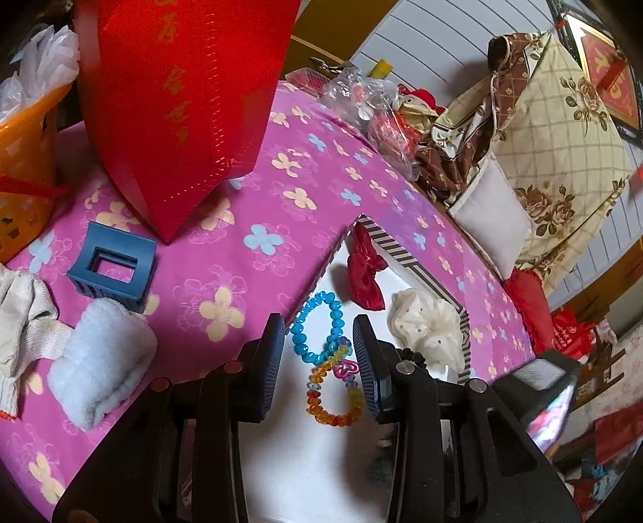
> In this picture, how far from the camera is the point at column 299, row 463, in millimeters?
That's 138 mm.
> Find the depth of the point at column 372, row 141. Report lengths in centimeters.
Depth: 63.8 cm.
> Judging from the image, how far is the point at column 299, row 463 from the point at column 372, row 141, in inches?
roughly 28.5 in
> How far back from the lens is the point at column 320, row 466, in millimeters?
About 143 mm from the camera.
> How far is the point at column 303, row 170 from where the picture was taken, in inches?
It's roughly 13.8 in from the lens.
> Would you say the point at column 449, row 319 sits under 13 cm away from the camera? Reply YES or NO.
NO.
